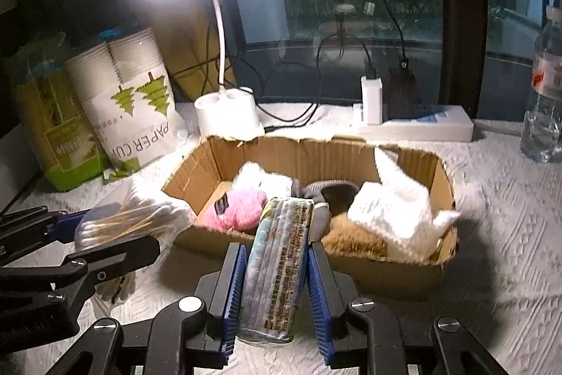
If a vertical line swept across the image from right to left, which would it hit last: the paper cup pack located at 129,107 or the white power strip?
=> the paper cup pack
Imagine showing someone this image flipped left-to-right; which object would they see farther right, the white power strip or the lit desk lamp?
=> the lit desk lamp
Reading the picture upward from its lower edge, which comes last, the tissues or the white power strip?
=> the white power strip
For a person standing opposite the camera and facing it, which side of the tissues is the green pack located at 55,120 on from their point of view, right or left?
=> right
To swap the places of the lit desk lamp and the paper cup pack located at 129,107, which way in the image must the lit desk lamp move, left or right?
=> left
Name the side of the tissues where the green pack located at 55,120 is, right or left.
=> left
